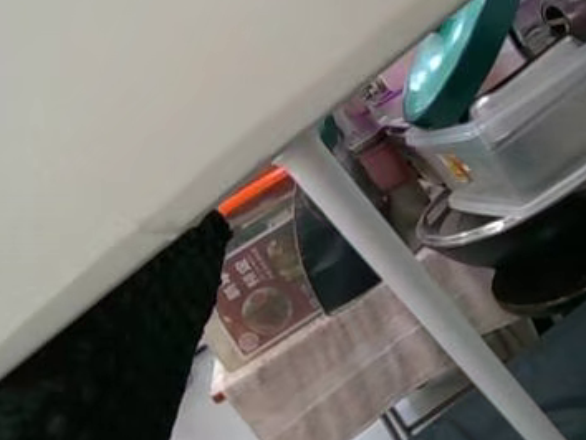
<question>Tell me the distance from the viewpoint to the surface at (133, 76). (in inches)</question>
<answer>about 2.5 in</answer>
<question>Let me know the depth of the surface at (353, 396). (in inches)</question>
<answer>about 50.8 in</answer>
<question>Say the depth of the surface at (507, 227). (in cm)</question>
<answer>about 87.4 cm</answer>
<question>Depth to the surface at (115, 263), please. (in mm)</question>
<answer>about 66 mm</answer>
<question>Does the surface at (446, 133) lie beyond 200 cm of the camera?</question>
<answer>no</answer>
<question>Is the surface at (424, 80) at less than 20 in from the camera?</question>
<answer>no</answer>
